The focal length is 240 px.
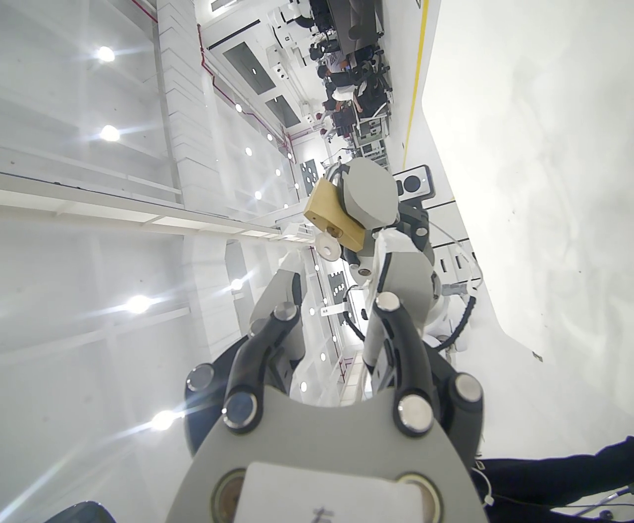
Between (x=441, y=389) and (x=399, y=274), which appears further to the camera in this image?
(x=399, y=274)

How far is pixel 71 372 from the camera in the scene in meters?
2.169

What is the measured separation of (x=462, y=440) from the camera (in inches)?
2.76

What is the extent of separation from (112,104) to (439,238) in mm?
4845

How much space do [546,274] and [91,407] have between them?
12.111 ft

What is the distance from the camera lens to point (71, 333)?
2.232 meters

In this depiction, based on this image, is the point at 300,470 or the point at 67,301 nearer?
the point at 300,470

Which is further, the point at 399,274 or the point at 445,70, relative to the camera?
the point at 445,70

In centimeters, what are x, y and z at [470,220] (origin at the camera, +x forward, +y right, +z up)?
(53.4, 34.0, 6.7)

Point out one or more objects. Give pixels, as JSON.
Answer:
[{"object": "key", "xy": [327, 246]}]

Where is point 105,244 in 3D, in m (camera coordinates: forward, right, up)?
(2.800, -2.705, 0.062)

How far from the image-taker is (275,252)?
242.85 inches

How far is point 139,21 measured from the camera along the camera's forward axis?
3.863 metres

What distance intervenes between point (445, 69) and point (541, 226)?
1.109ft

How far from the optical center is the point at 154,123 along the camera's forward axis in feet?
12.812

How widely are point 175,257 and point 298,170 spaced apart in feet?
17.131

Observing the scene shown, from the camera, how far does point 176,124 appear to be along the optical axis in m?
3.927

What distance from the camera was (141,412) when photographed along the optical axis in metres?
2.613
